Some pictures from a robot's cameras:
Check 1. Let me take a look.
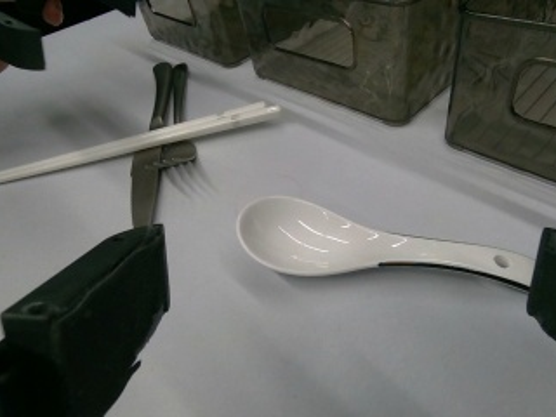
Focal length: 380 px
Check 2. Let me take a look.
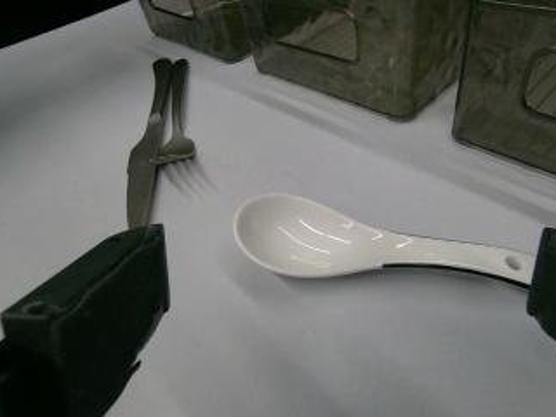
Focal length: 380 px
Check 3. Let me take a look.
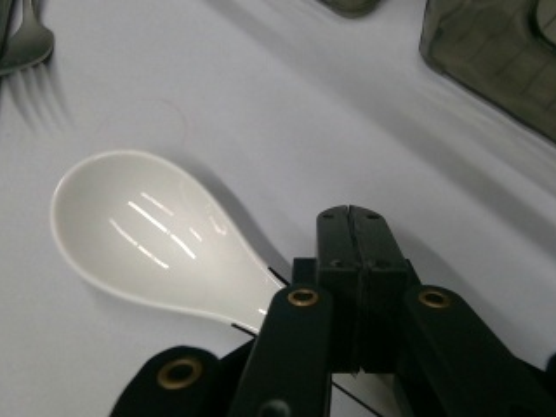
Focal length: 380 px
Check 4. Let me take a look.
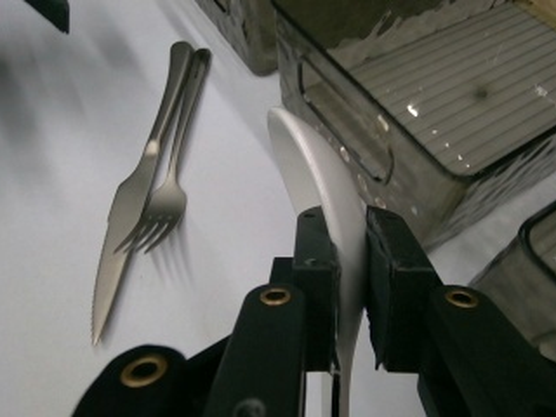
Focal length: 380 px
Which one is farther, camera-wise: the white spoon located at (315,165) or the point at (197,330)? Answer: the point at (197,330)
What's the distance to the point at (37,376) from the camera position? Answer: 189 mm
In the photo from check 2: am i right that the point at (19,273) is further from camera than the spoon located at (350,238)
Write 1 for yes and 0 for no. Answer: 1
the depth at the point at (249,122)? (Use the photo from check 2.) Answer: 261 mm
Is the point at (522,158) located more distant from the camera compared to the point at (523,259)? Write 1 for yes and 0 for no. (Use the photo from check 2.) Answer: 1
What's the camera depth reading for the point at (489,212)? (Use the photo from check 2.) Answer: 168 mm
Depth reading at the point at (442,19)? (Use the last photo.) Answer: 295 mm
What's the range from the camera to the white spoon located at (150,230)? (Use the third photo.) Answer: 125 mm
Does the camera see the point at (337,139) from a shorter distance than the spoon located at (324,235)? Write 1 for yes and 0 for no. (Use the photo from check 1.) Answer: 0
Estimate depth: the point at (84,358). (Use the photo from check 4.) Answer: 191 mm
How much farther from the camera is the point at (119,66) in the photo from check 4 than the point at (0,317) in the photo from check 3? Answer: 168 mm
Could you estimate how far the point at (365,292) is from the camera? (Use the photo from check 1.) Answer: 162 mm
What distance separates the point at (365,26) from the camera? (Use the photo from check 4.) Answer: 262 mm
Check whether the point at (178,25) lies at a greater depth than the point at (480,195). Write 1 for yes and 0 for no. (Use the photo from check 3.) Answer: 1
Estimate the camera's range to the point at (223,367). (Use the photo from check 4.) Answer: 54 mm
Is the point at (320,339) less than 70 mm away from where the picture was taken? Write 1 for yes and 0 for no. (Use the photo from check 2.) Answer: 0
